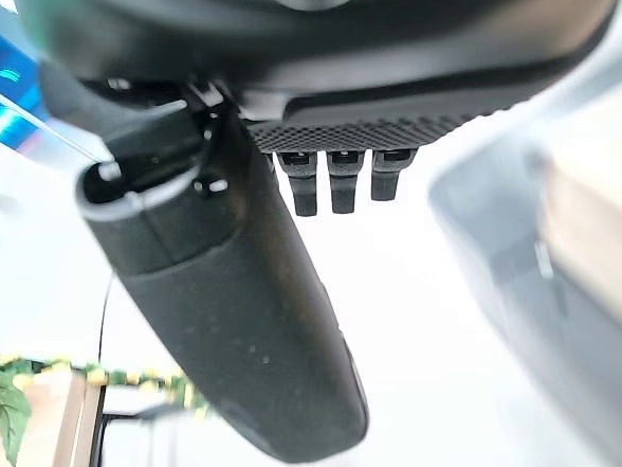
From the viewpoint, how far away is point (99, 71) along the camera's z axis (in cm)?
4.8

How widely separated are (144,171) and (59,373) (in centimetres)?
76.2

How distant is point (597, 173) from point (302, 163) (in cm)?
27.5

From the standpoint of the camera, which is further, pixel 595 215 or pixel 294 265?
pixel 595 215

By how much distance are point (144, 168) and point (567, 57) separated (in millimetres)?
71

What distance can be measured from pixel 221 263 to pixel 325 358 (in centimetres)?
4.5

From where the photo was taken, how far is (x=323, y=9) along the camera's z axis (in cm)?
4.2

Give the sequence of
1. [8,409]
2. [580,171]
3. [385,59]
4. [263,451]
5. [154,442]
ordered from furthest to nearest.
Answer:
[154,442]
[8,409]
[580,171]
[263,451]
[385,59]

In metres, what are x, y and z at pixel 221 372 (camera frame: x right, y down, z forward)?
(-0.021, 0.033, 0.074)

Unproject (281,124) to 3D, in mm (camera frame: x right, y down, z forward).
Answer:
(-6, -22, 63)

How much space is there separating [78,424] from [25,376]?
12.9 cm

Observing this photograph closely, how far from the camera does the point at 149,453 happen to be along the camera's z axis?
34.85 inches

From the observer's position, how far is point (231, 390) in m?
0.078

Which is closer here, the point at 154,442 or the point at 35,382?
the point at 35,382

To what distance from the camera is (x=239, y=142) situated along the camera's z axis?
6.1 centimetres

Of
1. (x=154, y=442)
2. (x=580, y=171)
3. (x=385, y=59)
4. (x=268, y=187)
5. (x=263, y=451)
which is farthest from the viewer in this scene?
(x=154, y=442)

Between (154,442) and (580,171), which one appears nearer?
(580,171)

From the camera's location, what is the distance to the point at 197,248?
5.9 cm

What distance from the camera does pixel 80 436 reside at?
0.567 metres

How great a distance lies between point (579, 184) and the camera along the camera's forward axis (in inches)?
10.84

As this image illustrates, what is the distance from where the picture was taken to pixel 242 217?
61mm

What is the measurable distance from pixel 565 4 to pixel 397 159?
0.075 meters

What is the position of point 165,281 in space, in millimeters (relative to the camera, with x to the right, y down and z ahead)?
(-28, 9, 60)
